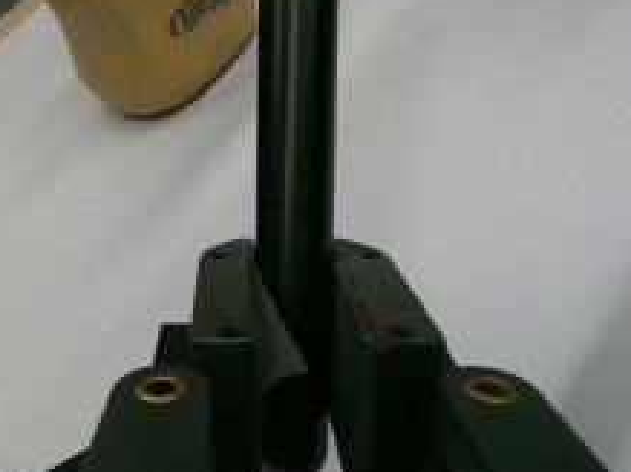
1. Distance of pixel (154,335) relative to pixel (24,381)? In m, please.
0.047
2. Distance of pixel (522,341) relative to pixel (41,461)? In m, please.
0.132
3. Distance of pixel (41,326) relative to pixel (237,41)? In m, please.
0.142
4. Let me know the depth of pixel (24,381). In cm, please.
18.8
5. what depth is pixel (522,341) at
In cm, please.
15.1
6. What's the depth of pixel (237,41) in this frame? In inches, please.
10.4
